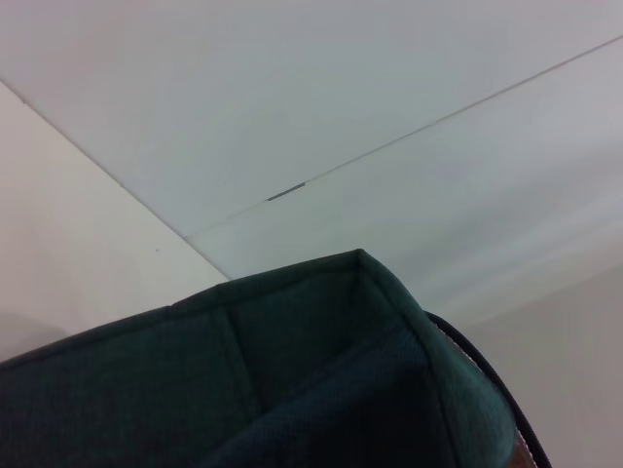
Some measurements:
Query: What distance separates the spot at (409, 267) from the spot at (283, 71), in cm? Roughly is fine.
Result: Around 57 cm, point to point.
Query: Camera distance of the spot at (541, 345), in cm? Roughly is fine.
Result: Roughly 157 cm.
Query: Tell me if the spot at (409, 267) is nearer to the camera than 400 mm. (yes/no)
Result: no
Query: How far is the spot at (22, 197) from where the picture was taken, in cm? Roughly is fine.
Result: I'd estimate 35 cm.
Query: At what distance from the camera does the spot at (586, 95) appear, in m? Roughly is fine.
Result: Approximately 0.68 m.
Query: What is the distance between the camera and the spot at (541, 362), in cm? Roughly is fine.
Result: Close to 156 cm.
